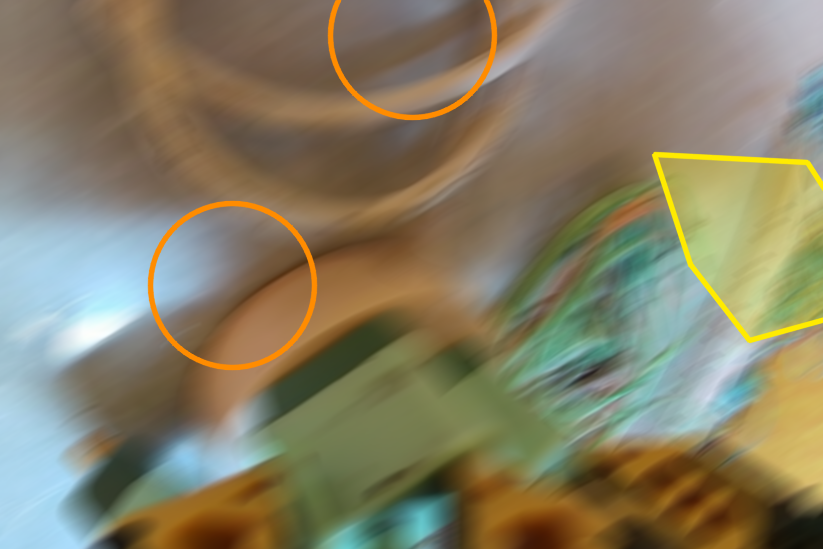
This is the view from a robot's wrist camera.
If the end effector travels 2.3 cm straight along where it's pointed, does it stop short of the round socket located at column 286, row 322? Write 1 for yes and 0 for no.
1
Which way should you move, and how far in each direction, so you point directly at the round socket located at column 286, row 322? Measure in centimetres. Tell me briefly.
Go 2.1 cm to the left and 0.4 cm up.
